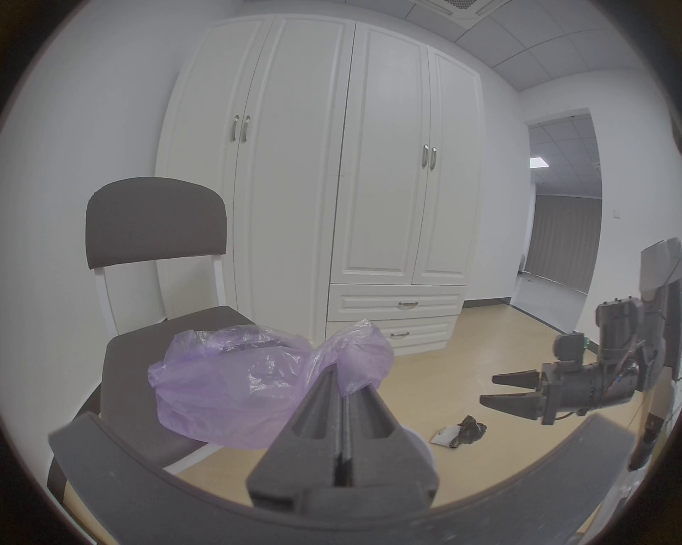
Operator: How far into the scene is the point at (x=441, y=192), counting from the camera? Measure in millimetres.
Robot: roughly 755 mm
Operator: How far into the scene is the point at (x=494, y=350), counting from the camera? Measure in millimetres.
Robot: roughly 1005 mm
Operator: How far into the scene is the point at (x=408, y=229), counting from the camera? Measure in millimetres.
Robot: roughly 777 mm
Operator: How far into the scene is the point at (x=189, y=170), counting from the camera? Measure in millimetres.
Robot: roughly 540 mm
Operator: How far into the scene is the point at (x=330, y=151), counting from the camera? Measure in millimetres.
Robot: roughly 630 mm
